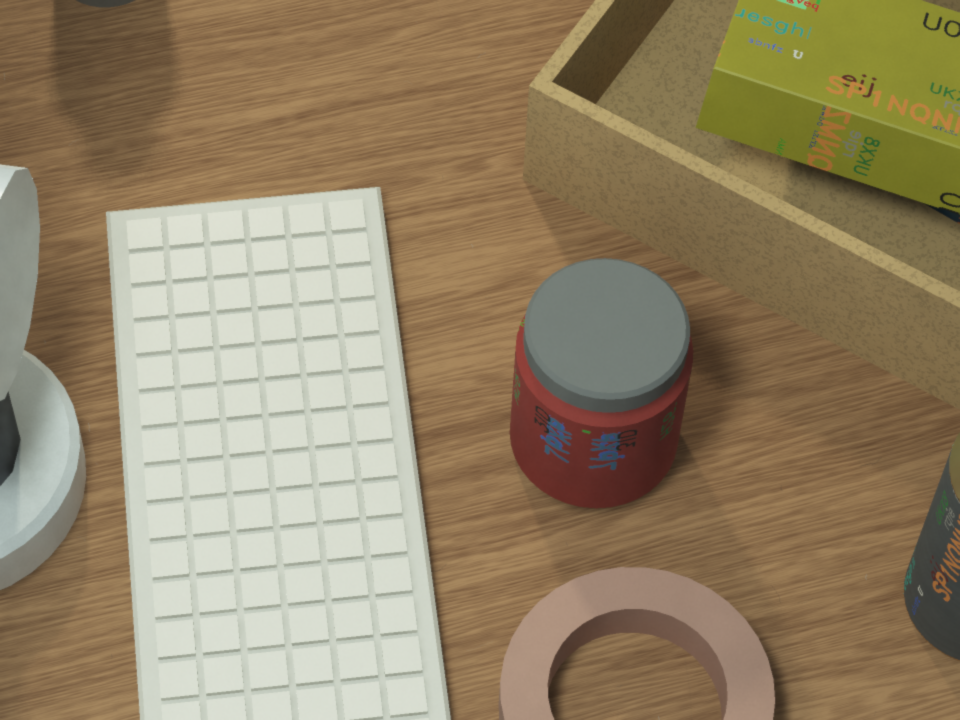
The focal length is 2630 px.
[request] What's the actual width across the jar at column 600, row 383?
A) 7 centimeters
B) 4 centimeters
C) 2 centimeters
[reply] A
